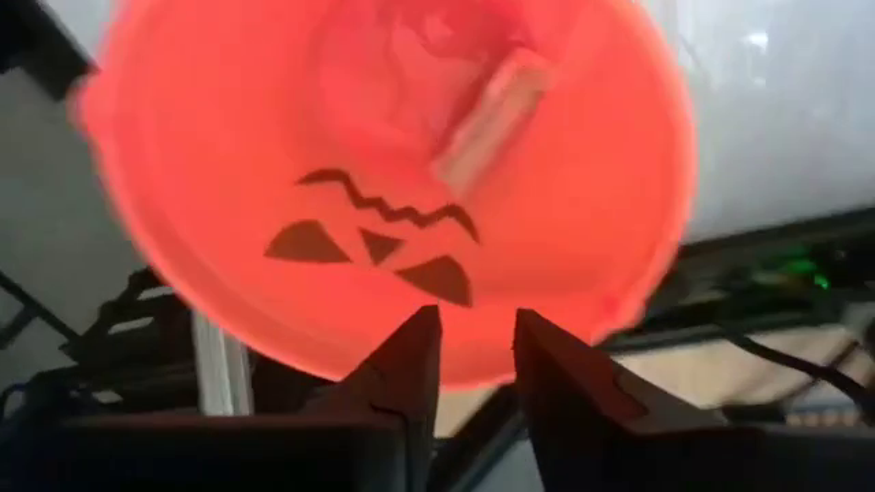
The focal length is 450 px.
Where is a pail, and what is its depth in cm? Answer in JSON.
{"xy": [383, 178], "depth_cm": 21.5}
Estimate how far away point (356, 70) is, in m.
0.19
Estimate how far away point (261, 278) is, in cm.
16.4
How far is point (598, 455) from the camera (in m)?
0.06
